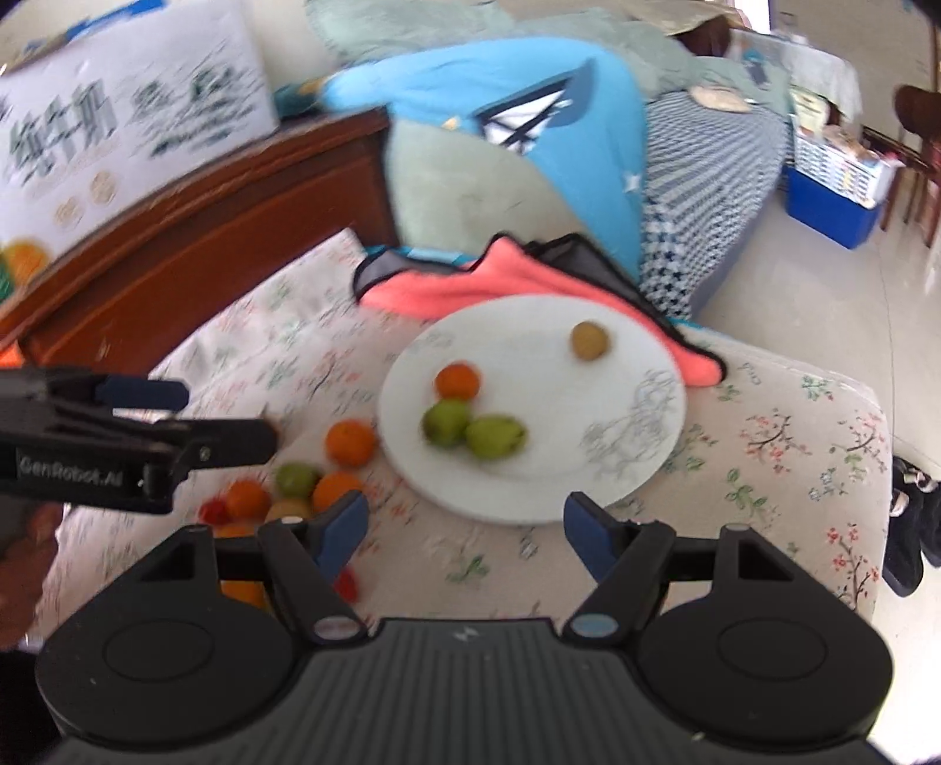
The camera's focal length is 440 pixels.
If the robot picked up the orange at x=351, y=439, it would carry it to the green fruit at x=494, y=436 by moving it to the right in the frame.
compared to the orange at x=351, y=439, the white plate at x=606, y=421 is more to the right in this shot.
